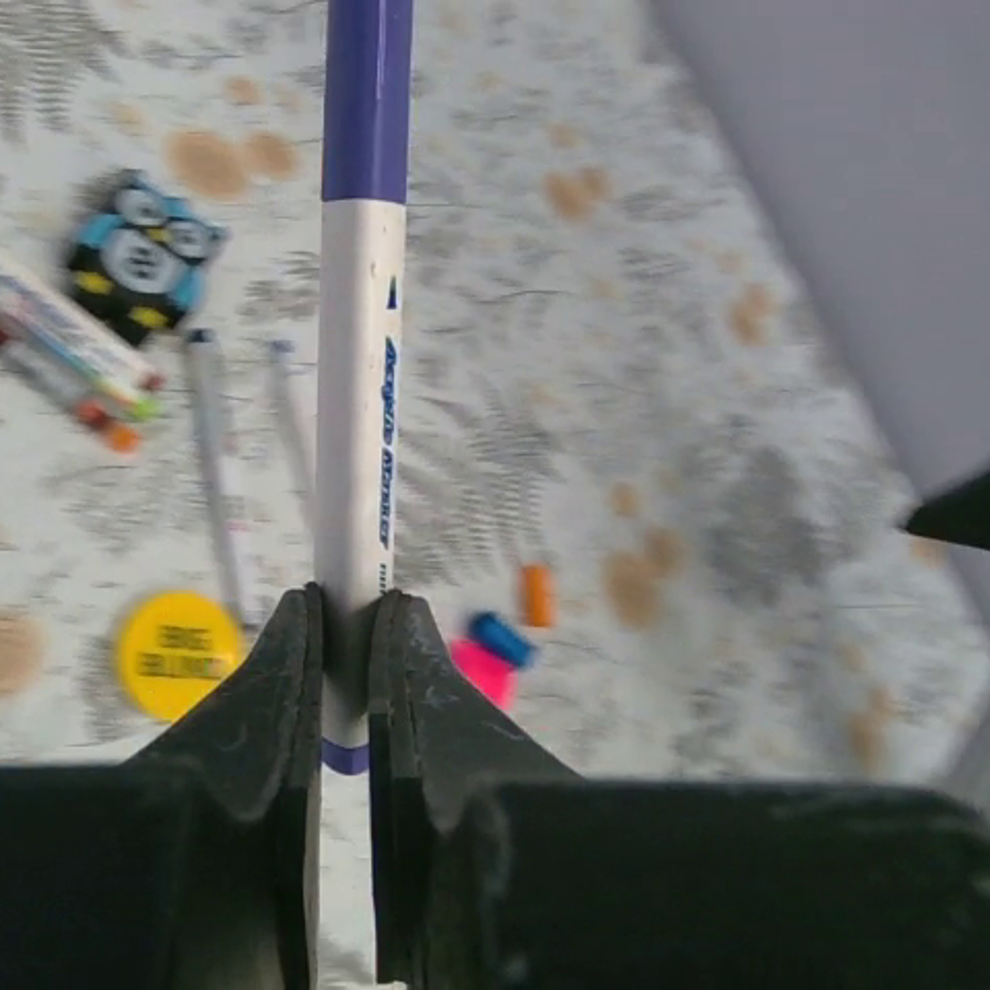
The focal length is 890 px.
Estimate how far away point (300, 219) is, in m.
0.446
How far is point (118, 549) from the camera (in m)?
0.339
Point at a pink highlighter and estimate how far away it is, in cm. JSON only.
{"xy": [500, 671], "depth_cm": 41.0}
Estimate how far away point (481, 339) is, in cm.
49.3
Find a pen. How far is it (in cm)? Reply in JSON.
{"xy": [225, 504], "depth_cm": 37.1}
